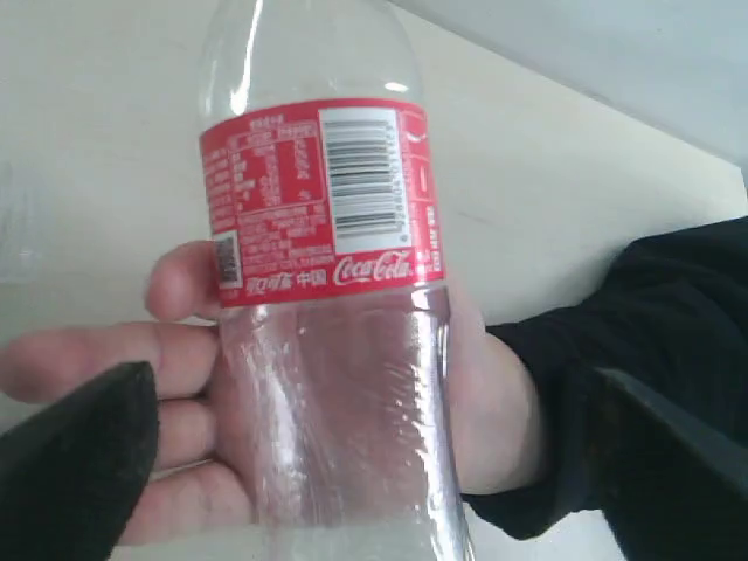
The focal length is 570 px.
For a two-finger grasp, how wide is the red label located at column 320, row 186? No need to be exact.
about 5 centimetres

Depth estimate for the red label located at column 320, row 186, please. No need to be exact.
about 12 centimetres

